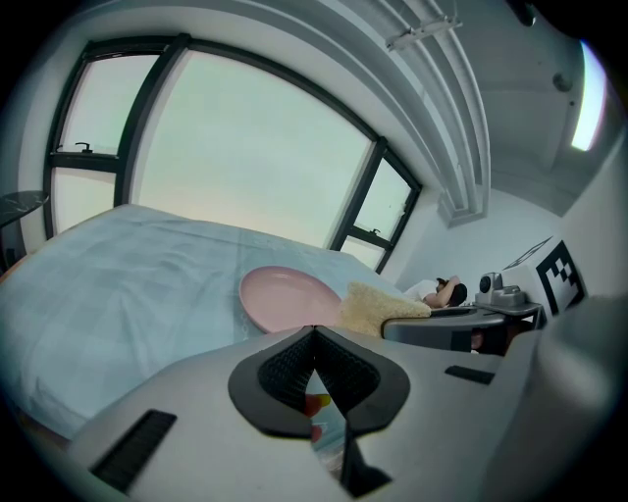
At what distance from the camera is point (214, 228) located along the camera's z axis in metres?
0.546

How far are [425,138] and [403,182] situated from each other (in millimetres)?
573

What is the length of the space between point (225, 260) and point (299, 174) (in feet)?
2.891

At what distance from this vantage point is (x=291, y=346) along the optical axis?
7.9 cm

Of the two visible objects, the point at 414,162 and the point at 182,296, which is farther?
the point at 414,162

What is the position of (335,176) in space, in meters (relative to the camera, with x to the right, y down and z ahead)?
(0.178, -0.614, 1.140)

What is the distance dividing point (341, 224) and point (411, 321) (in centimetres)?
125.0

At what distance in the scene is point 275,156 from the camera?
2.914ft

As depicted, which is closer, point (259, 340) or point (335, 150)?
point (259, 340)

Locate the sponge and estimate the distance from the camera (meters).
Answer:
(378,307), 0.130 meters

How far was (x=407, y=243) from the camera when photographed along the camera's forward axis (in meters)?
1.650

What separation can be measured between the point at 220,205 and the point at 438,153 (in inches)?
79.56

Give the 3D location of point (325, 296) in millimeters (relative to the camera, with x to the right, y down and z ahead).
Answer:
(33, 128, 403)

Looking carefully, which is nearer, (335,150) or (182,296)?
(182,296)

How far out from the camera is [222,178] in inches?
31.62

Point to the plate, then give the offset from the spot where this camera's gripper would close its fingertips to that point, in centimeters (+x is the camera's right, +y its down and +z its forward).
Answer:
[287,299], offset (-7.2, 6.4, 23.5)

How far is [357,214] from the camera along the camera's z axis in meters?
1.291

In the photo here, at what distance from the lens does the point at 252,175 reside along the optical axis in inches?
34.65

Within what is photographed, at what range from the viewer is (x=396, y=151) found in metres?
1.164
